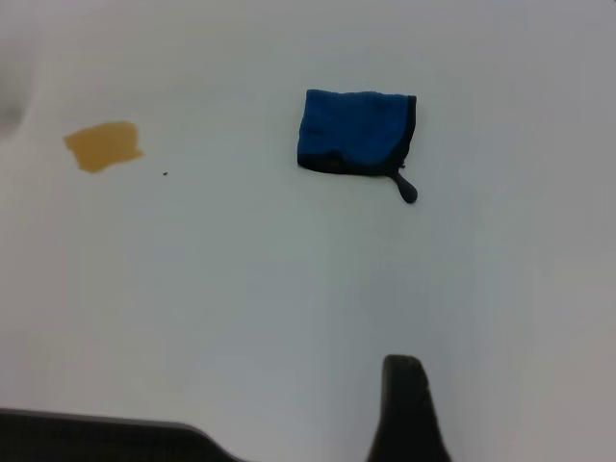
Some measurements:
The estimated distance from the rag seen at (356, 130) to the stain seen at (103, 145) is 26.4 centimetres.
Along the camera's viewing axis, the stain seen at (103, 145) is 61.5 centimetres out.
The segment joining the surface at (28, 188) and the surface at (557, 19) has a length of 63.3 centimetres.
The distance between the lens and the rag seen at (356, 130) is 61.1 centimetres.
